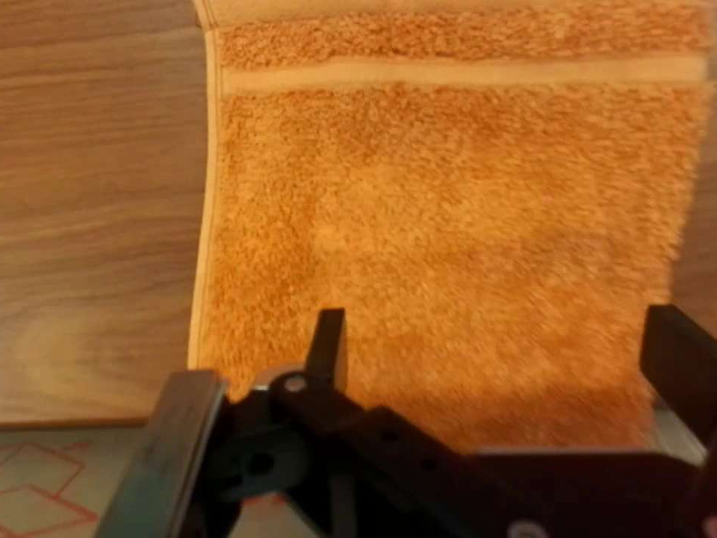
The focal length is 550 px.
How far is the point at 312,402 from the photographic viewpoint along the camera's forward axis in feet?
0.360

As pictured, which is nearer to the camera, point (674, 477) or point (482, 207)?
point (674, 477)

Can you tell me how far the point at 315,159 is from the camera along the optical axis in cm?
22.0

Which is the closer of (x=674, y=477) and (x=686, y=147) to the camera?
(x=674, y=477)

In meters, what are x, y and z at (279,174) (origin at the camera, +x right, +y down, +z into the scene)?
(-0.031, -0.038, 0.222)

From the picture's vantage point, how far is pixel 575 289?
0.679 ft

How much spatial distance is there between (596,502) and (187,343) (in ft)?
0.625

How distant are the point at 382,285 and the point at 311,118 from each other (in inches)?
2.84

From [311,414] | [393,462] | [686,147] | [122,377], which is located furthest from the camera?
[122,377]

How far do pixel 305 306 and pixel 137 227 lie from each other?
80 mm

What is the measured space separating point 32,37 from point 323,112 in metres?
0.127

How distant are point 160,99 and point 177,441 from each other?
0.174m

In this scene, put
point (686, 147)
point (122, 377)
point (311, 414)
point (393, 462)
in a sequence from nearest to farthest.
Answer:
point (393, 462)
point (311, 414)
point (686, 147)
point (122, 377)

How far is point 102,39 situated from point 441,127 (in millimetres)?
143

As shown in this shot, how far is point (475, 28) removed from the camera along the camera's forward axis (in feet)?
0.672

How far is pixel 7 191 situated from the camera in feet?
0.816

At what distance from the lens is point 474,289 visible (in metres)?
0.214

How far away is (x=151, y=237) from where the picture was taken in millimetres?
238

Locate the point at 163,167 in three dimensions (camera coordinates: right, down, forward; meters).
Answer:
(-0.080, -0.042, 0.234)

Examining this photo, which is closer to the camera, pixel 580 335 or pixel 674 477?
pixel 674 477

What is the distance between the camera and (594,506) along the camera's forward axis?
8.2 centimetres

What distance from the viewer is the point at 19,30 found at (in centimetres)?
24.0

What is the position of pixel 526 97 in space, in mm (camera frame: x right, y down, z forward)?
(65, -66, 207)
